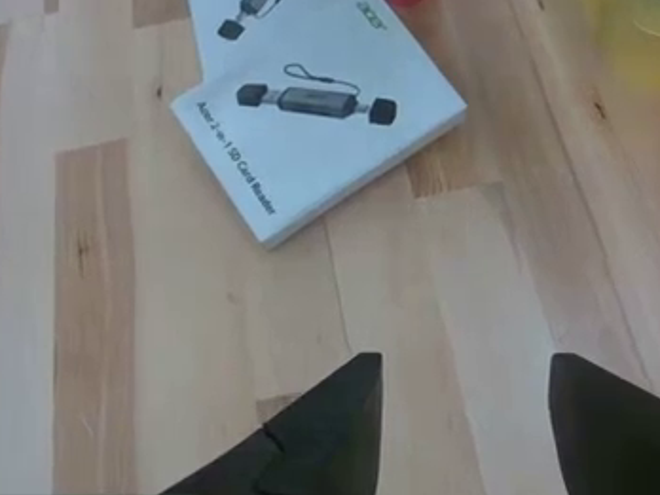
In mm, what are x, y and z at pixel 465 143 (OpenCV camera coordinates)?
(69, -52, 305)

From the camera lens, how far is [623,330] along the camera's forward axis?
0.25 metres

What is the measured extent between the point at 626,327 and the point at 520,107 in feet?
0.41

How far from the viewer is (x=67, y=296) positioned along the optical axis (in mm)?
309

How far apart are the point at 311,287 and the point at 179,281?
0.06 meters

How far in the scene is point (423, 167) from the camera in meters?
0.30

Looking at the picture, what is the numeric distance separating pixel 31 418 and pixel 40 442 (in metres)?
0.01

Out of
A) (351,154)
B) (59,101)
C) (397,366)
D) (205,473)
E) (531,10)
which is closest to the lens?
(205,473)

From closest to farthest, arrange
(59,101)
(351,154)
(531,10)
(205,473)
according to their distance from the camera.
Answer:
(205,473) < (351,154) < (531,10) < (59,101)

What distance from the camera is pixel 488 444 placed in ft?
0.81

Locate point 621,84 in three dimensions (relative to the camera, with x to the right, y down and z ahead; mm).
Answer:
(150, -84, 304)

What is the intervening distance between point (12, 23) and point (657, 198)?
1.225 ft

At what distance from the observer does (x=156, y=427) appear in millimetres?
275

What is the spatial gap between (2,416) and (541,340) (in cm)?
24.0

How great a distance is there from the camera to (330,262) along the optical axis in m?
0.29

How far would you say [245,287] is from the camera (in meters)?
0.29

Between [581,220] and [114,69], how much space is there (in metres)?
0.27

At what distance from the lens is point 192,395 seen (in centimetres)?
27.8

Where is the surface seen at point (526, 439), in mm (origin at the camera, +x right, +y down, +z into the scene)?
(81, 79, 244)

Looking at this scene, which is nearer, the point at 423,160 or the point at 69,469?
the point at 69,469

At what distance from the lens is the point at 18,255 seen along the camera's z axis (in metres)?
0.32

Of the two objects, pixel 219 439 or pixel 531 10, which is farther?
pixel 531 10

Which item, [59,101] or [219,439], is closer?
[219,439]
